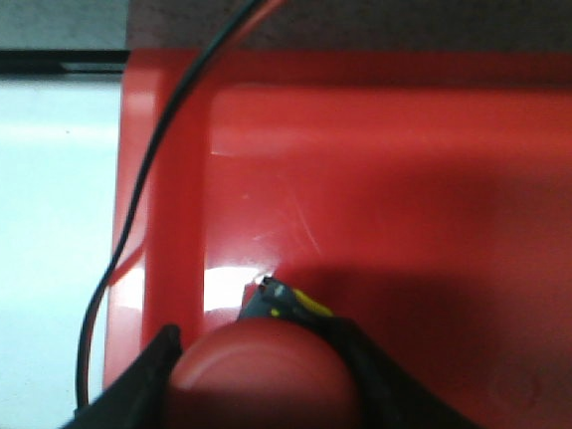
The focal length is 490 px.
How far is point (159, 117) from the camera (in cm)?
16.4
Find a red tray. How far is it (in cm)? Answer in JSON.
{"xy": [416, 179], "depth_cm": 17.9}
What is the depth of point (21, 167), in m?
0.20
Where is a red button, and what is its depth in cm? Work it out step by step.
Position in the image: (262, 403)
Edge pixels: (168, 398), (356, 398)
Size in pixels = 356 - 168 = 188 px
Actual size: about 3.2 cm
Distance from the camera = focal length * actual size / size in pixels = 490 * 3.2 / 188 = 8.3 cm
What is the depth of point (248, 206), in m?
0.18
